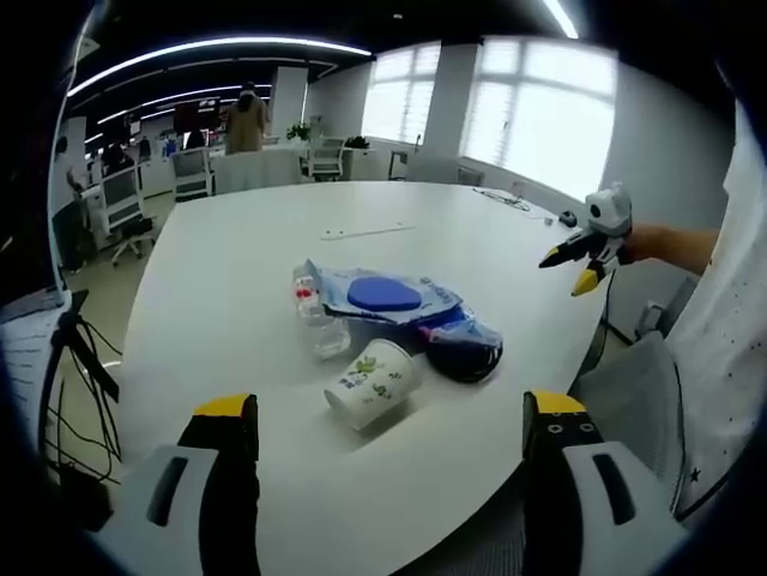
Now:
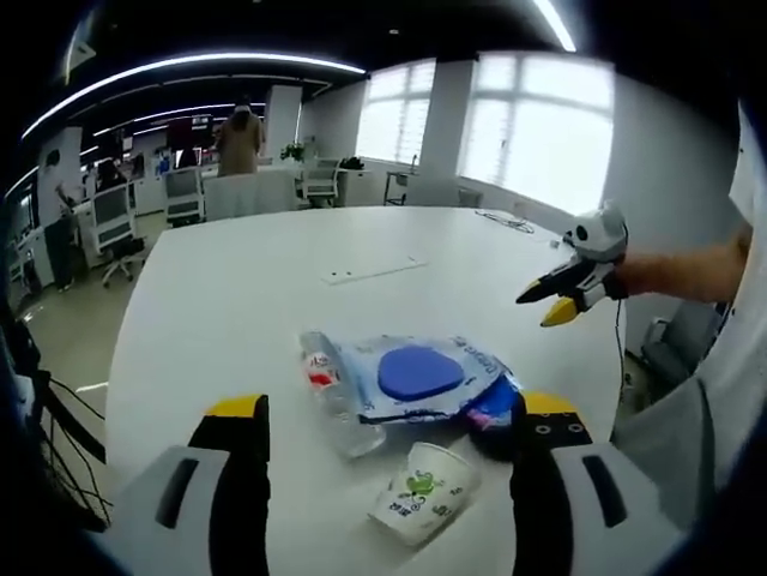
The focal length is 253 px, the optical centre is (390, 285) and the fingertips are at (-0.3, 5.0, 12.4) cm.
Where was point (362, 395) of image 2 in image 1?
[331, 299]
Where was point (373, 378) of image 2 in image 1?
[343, 292]
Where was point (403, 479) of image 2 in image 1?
[354, 363]
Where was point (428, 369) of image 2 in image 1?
[390, 292]
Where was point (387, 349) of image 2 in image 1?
[359, 276]
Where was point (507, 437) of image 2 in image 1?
[455, 353]
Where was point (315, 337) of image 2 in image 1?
[305, 267]
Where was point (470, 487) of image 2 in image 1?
[412, 380]
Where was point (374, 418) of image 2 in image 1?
[336, 311]
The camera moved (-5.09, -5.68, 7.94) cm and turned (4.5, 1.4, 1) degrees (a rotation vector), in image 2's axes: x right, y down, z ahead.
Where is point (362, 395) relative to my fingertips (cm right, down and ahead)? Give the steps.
In image 1: (331, 299)
Lens distortion: too large to triangulate
Estimated depth ~ 20.4 cm
Right of the camera ~ -2.4 cm
Down from the camera ~ 9.6 cm
Offset = (right, down, depth) - fingertips = (-2.4, 9.6, 20.4) - (-0.3, 5.0, 12.4) = (-2.1, 4.6, 8.0) cm
Between the fingers? no
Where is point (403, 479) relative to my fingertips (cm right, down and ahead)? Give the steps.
In image 1: (354, 363)
Lens distortion: too large to triangulate
Estimated depth ~ 15.8 cm
Right of the camera ~ 1.0 cm
Down from the camera ~ 15.5 cm
Offset = (right, down, depth) - fingertips = (1.0, 15.5, 15.8) - (-0.3, 5.0, 12.4) = (1.3, 10.5, 3.4) cm
Between the fingers? no
